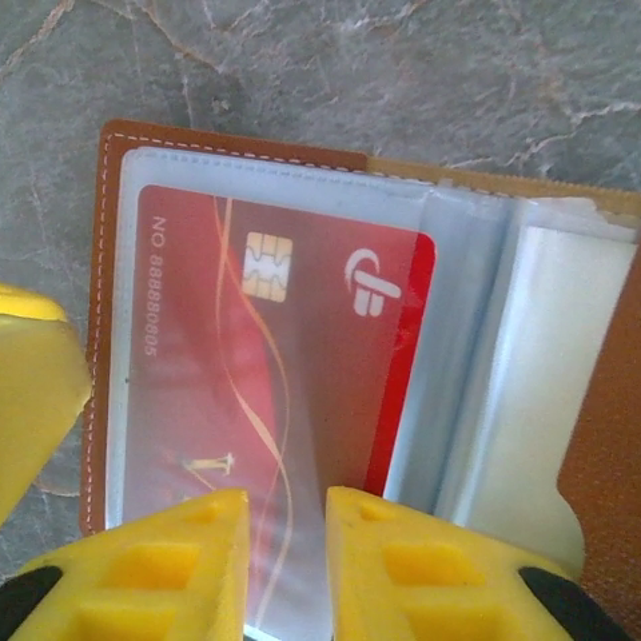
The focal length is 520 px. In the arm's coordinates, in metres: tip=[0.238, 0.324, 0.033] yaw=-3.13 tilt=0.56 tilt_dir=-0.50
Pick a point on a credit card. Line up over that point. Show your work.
Credit card: pixel (269, 387)
Spot straight below the gripper: (291, 510)
Gap right in the picture ~ -0.004 m
Gap up in the picture ~ 0.023 m
Picture right, in the arm's axes = (cos(yaw), sin(yaw)) = (cos(-3.13), sin(-3.13)) = (-1.000, -0.012)
Picture up, in the arm's axes = (-sin(yaw), cos(yaw)) = (0.012, -1.000)
Move = gap right * picture right + gap up * picture up = -0.004 * (-1.000, -0.012) + 0.023 * (0.012, -1.000) = (0.004, -0.023) m
Target = tip + move = (0.238, 0.324) + (0.004, -0.023) = (0.242, 0.301) m
Distance to move = sqrt(0.004**2 + (-0.023)**2) = 0.023 m
Lined up to begin with (within 0.02 m)? 0.023 >= 0.02, so no
